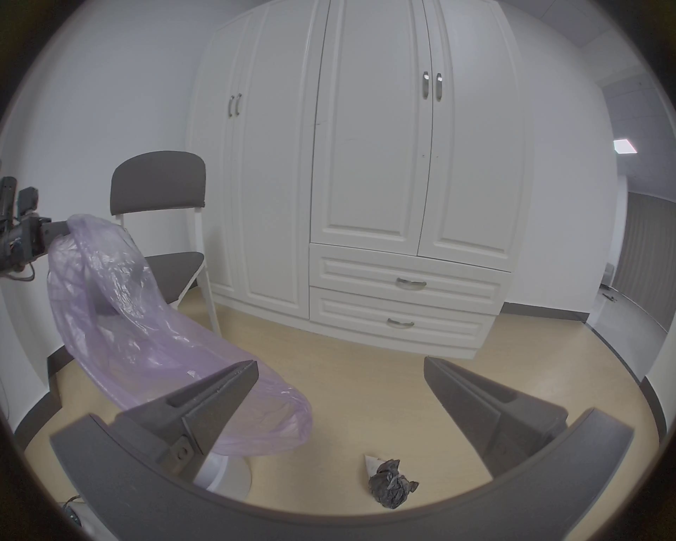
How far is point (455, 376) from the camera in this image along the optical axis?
0.216 ft

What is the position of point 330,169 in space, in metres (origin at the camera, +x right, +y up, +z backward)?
(-0.026, 0.353, -0.586)

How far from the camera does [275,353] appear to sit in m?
0.717

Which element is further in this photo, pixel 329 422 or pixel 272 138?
pixel 272 138

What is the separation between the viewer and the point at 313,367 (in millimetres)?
668

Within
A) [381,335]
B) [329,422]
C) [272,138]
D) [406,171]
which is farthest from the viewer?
[381,335]

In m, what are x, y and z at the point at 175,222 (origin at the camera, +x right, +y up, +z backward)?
(-0.953, 0.286, -0.825)

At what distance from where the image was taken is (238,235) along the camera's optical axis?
77.7 centimetres

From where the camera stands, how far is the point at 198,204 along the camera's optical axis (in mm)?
513

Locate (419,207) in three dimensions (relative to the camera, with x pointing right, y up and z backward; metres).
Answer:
(0.270, 0.210, -0.557)

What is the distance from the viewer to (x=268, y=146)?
1.989ft

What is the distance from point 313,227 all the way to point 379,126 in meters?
0.426

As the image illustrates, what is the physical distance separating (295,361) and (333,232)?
0.534m

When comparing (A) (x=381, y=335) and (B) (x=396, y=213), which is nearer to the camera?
(B) (x=396, y=213)

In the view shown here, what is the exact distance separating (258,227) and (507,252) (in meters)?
0.984

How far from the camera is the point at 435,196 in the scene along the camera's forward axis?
1.743ft

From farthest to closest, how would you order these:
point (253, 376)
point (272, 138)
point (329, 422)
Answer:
1. point (272, 138)
2. point (329, 422)
3. point (253, 376)

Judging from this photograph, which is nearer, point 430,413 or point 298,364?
point 430,413

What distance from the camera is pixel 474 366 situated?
65.7 centimetres

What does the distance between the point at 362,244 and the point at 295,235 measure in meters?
0.265

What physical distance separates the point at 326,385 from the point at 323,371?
7.1 cm

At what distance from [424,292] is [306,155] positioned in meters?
0.662

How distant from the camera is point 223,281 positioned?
0.908m
